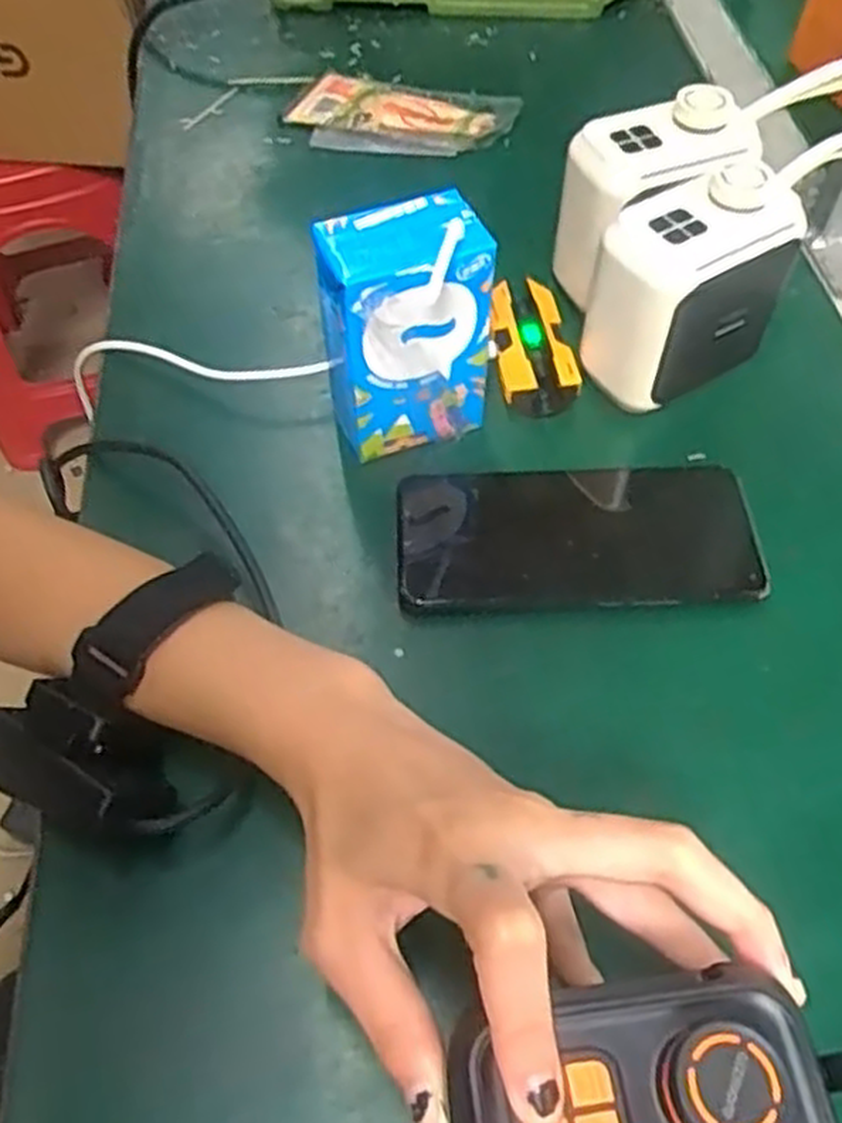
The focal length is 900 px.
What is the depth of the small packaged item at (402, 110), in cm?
59.7
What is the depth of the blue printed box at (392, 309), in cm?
39.8
